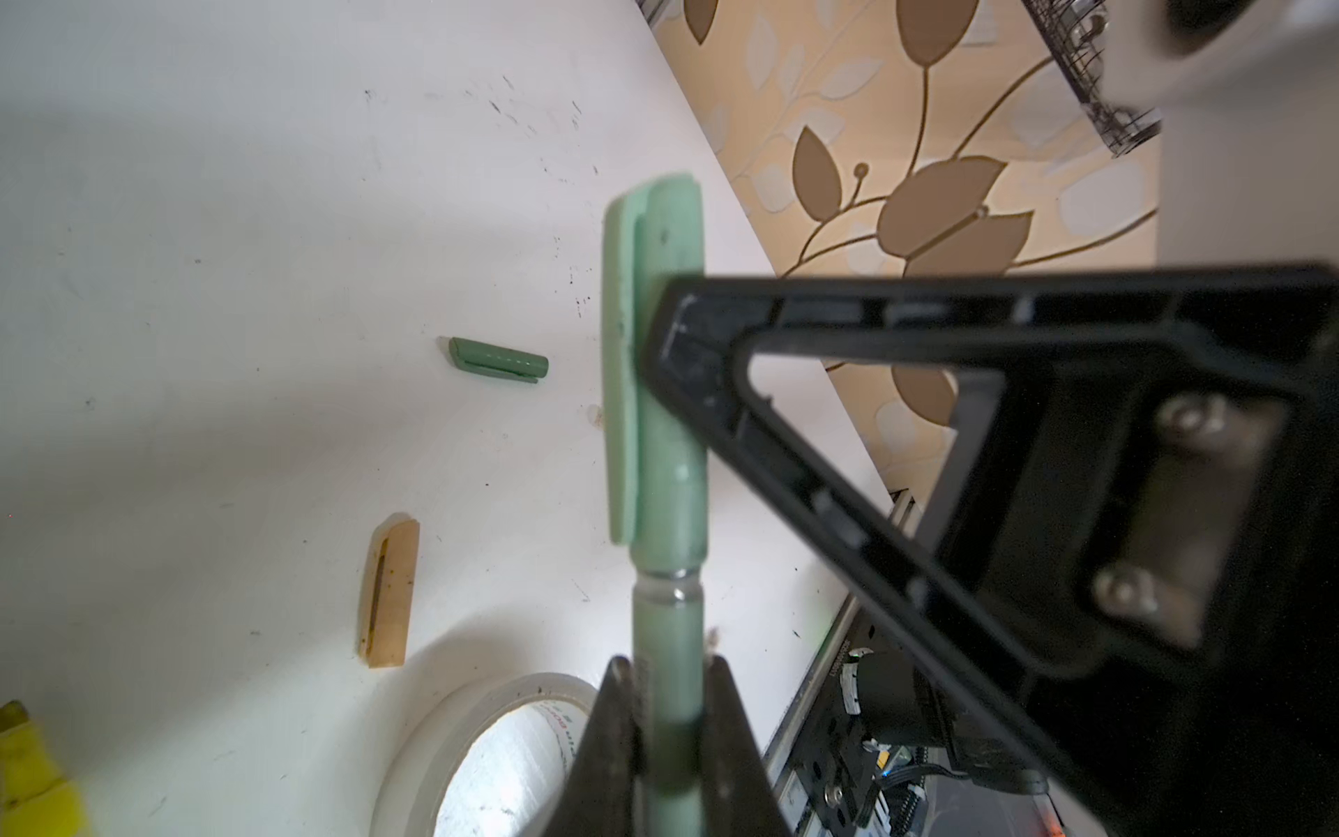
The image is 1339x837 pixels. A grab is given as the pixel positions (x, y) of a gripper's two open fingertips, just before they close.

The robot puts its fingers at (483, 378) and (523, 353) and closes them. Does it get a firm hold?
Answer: No

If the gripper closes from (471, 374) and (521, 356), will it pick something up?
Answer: No

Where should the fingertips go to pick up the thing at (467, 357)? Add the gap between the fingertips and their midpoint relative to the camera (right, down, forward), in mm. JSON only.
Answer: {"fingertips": [[497, 336], [497, 393]], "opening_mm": 37, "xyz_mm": [-103, -30, 282]}

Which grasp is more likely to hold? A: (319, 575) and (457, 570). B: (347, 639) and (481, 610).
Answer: A

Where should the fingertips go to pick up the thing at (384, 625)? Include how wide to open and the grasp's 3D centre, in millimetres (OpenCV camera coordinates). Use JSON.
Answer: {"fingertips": [[356, 588], [425, 595]], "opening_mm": 28, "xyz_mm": [-122, 72, 207]}

